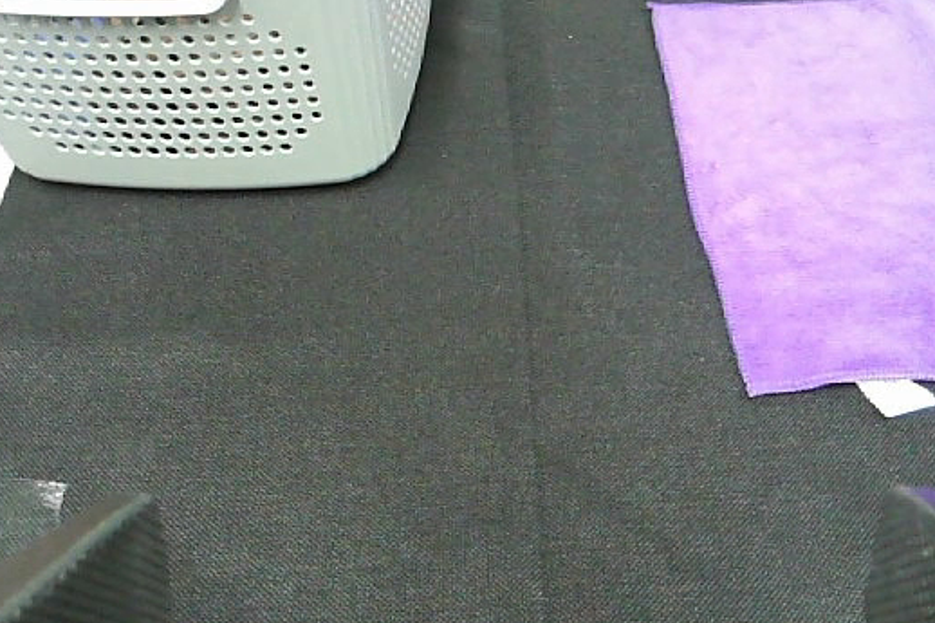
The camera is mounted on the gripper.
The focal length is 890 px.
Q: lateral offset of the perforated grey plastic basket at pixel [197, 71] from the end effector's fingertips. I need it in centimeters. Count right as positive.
-15.8
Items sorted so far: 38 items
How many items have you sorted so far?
I have sorted 38 items so far.
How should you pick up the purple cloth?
Pinch an edge and lift gently
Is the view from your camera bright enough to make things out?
Yes, the scene is well lit, though the image is a little grainy.
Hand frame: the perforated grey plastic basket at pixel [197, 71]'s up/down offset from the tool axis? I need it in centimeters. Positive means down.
-3.0
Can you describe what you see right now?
I see a dark fabric surface with part of a pale grey perforated basket at the upper left, a purple cloth on the right, and my gripper's fingers at the bottom corners.
